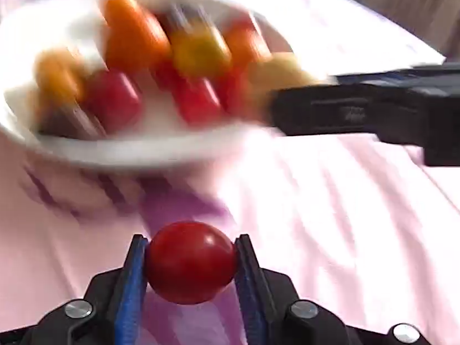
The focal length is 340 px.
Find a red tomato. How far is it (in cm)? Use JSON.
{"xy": [190, 258], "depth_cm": 11.1}
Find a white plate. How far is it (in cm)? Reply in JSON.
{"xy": [66, 19], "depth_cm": 30.5}
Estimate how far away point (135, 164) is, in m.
0.17
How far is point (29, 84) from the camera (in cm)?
24.5
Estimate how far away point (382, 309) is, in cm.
15.6
